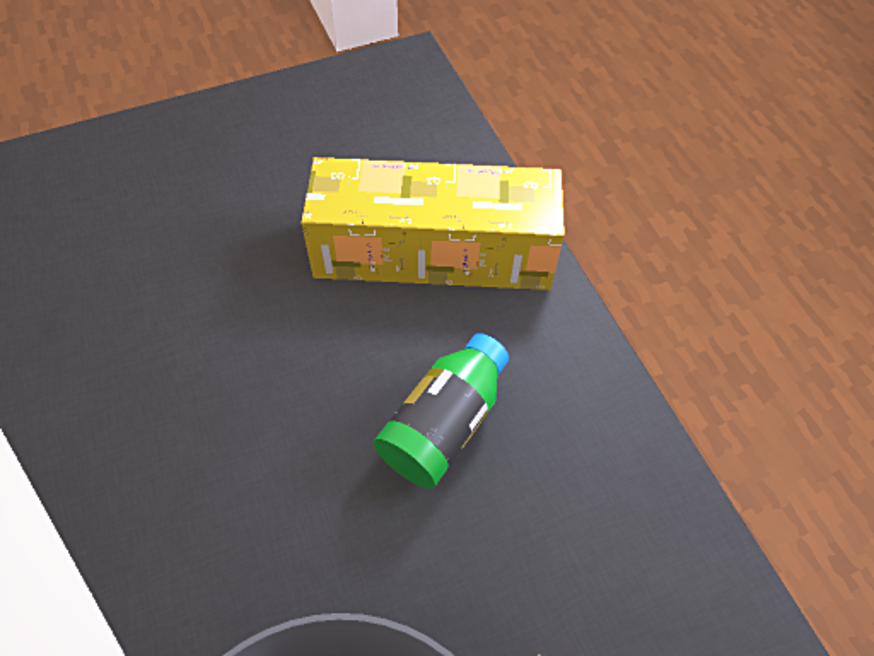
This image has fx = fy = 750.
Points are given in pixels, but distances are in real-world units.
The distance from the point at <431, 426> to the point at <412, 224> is 14.7 centimetres.
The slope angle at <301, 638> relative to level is 85°.
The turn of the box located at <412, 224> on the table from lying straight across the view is 3°.
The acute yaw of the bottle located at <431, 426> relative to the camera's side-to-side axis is 55°.
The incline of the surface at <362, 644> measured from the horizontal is 81°.
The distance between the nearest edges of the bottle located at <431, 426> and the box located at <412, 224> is 6.2 centimetres.
